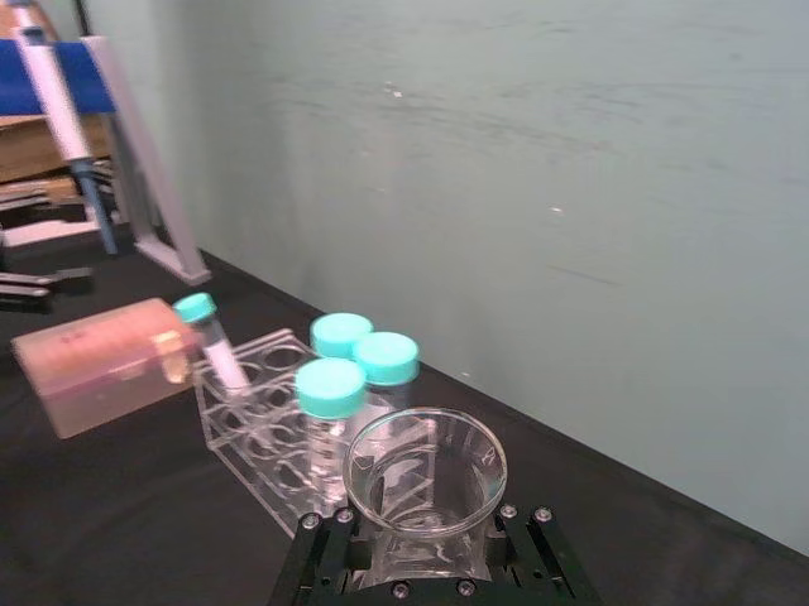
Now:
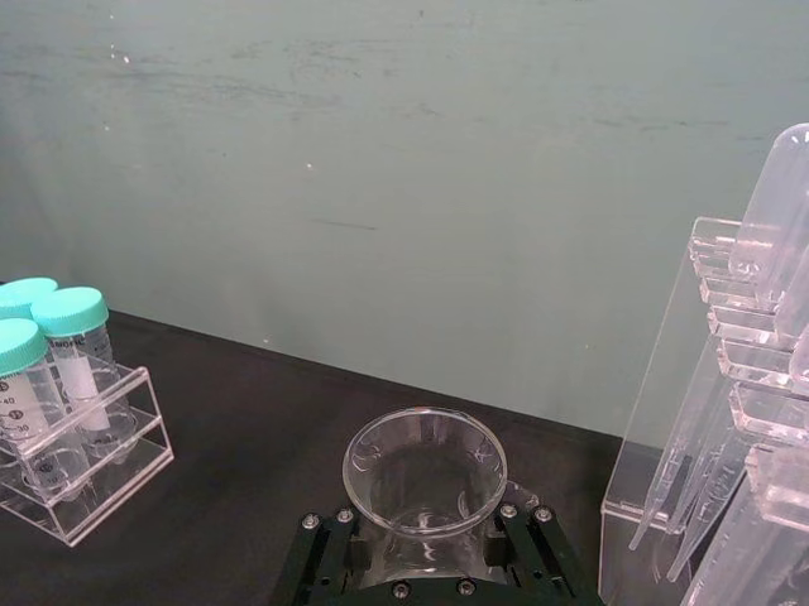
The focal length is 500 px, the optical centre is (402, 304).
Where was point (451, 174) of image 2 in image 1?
[732, 240]
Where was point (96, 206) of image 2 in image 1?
[339, 221]
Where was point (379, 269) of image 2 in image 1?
[612, 329]
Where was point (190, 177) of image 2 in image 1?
[430, 206]
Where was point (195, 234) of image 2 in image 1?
[422, 259]
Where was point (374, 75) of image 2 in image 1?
[657, 122]
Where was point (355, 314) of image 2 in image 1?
[572, 370]
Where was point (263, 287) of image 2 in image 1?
[478, 322]
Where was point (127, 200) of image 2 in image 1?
[367, 219]
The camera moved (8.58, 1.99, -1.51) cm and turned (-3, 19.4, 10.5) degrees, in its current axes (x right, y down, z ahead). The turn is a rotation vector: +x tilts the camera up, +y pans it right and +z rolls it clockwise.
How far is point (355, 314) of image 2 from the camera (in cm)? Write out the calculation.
In image 1: (572, 370)
Lens distortion: small
Corrected for the turn = (572, 370) rotated by (3, -19.4, -10.5) degrees = (403, 325)
Parallax in x = 403 - 355 = 48 px
Pixels from centre = 403 - 402 = 1 px
Depth = (focal length * move right - pixels from centre * move ahead) / parallax = (500 * 8.58 - 1 * (-1.51)) / 48 = (4290 - (-1.51)) / 48 = 4291.51 / 48 = 89.4 cm
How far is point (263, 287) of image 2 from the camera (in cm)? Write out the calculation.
In image 1: (478, 322)
Lens distortion: small
Corrected for the turn = (478, 322) rotated by (3, -19.4, -10.5) degrees = (308, 297)
Parallax in x = 308 - 263 = 45 px
Pixels from centre = 308 - 402 = -94 px
Depth = (focal length * move right - pixels from centre * move ahead) / parallax = (500 * 8.58 - (-94) * (-1.51)) / 45 = (4290 - 141.94) / 45 = 4148.06 / 45 = 92.2 cm
